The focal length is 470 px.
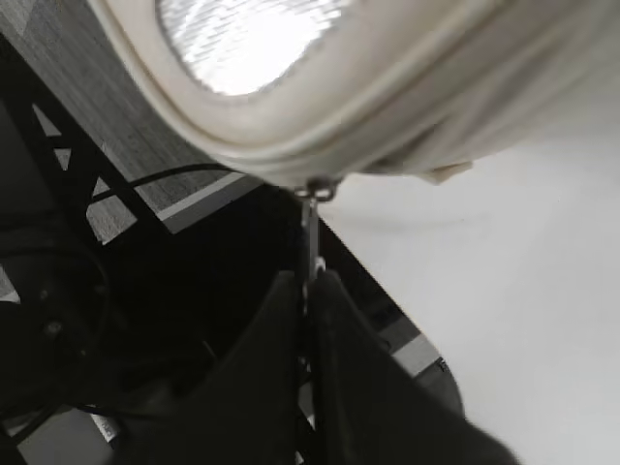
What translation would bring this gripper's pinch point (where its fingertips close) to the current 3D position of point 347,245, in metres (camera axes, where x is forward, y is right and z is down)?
(0.125, 0.019, -0.010)

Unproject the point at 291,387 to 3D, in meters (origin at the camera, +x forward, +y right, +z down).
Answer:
(0.073, -0.003, 0.026)

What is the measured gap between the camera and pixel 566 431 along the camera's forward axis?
0.657 ft

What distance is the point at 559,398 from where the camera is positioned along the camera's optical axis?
0.656ft

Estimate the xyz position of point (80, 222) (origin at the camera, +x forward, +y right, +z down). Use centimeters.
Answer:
(41.7, -20.2, 0.6)

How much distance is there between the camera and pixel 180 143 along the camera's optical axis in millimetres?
1173

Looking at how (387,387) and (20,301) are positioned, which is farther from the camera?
(20,301)

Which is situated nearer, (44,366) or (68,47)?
(44,366)

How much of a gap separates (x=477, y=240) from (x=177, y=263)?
330 millimetres

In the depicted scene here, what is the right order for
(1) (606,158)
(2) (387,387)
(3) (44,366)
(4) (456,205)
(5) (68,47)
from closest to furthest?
1. (2) (387,387)
2. (1) (606,158)
3. (4) (456,205)
4. (3) (44,366)
5. (5) (68,47)

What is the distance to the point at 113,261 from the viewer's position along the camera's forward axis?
0.44 metres

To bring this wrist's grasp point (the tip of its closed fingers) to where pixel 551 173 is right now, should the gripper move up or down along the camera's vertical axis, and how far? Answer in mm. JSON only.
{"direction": "up", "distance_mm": 42}

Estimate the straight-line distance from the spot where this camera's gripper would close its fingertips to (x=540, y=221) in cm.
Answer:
12.2

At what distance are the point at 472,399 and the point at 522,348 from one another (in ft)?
0.12

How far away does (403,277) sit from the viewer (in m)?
0.23

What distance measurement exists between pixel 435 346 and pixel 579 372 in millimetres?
60

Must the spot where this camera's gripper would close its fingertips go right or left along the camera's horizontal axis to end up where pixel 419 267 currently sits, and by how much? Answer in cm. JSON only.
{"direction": "right", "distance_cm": 5.2}

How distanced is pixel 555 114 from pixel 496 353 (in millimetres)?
104

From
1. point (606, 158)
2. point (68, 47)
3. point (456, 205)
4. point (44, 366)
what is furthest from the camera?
point (68, 47)

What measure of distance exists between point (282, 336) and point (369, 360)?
17 mm

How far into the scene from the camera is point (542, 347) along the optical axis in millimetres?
201

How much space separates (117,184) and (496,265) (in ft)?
1.21

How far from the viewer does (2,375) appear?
0.30 meters

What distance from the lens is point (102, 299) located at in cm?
33.2

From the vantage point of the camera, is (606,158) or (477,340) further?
(477,340)

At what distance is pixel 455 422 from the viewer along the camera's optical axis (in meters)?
0.06

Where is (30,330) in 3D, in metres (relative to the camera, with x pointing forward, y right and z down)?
(0.316, -0.186, 0.076)
